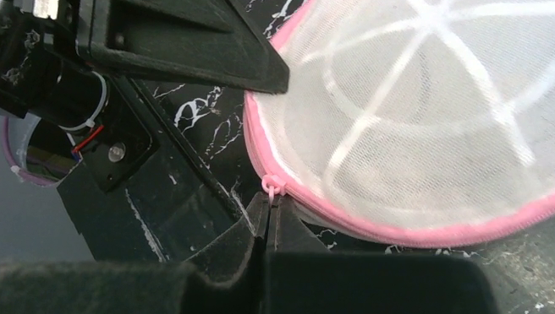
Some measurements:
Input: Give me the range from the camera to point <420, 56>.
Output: Approximately 137 mm
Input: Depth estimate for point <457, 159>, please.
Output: Approximately 124 mm
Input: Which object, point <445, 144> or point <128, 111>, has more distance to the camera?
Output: Point <128, 111>
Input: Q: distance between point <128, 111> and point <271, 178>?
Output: Approximately 272 mm
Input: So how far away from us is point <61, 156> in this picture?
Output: Approximately 386 mm
